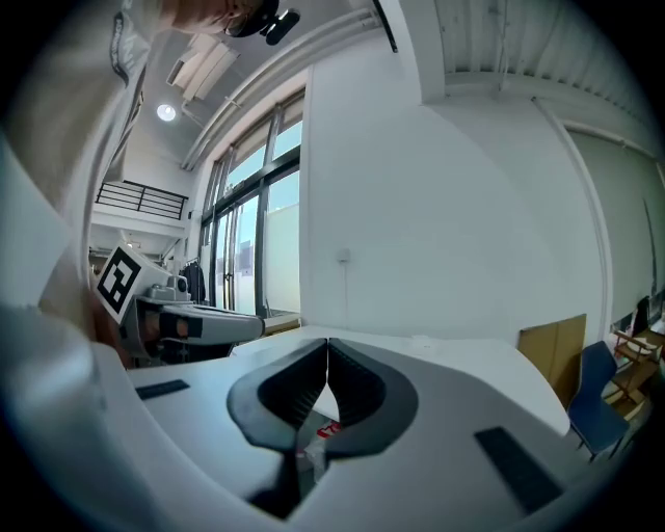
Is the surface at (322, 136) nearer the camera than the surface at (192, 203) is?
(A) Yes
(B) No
(A)
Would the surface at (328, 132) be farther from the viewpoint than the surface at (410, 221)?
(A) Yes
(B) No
(A)
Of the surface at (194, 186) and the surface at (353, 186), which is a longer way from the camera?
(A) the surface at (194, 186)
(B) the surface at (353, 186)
(A)
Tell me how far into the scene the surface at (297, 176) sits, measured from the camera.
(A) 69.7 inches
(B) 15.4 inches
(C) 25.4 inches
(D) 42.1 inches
(A)
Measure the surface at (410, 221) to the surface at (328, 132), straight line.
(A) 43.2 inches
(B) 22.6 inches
(A)
